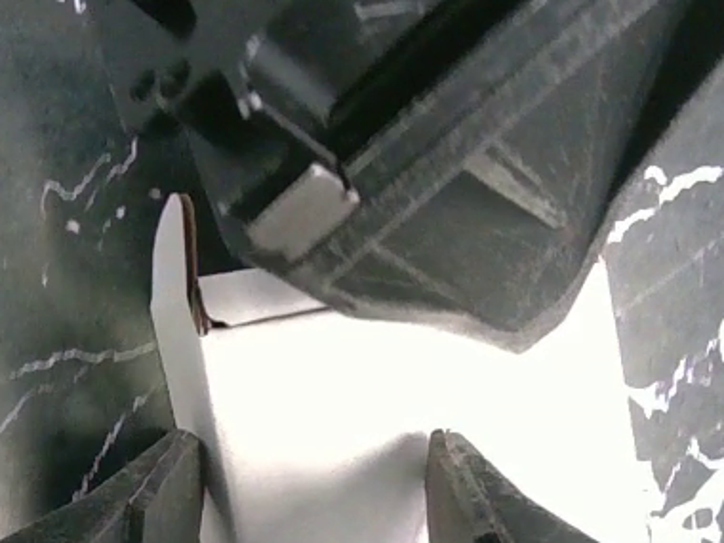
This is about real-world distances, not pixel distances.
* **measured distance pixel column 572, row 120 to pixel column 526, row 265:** 2.8 centimeters
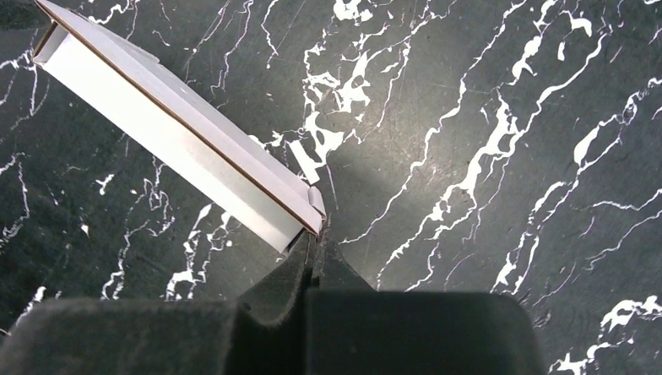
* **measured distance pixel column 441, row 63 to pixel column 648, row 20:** 13.6 centimeters
